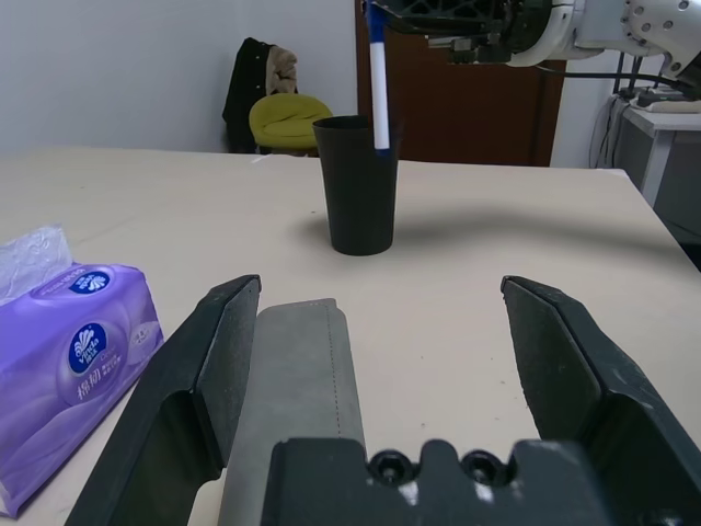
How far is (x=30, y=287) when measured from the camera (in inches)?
9.72

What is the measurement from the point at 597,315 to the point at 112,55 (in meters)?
1.720

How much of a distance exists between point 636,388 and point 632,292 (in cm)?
31.8

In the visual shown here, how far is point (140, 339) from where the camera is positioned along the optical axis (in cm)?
28.6

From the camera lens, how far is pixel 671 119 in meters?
1.405

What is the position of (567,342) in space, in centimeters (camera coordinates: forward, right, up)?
(9.1, 4.7, -1.7)

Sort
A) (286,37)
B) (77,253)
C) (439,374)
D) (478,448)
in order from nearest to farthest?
(478,448) → (439,374) → (77,253) → (286,37)

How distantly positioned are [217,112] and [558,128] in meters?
1.704

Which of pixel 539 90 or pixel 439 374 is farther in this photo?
pixel 539 90

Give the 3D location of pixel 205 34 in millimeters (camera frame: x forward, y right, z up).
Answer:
(2008, -670, 1077)

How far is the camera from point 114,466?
6.4 centimetres

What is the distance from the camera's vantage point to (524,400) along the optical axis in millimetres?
242

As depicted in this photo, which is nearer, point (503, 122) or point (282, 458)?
point (282, 458)

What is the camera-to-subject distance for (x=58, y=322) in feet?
0.752

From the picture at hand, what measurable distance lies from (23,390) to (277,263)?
24.2 cm

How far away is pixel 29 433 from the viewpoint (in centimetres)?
20.7

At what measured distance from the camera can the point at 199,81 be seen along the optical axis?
79.56 inches
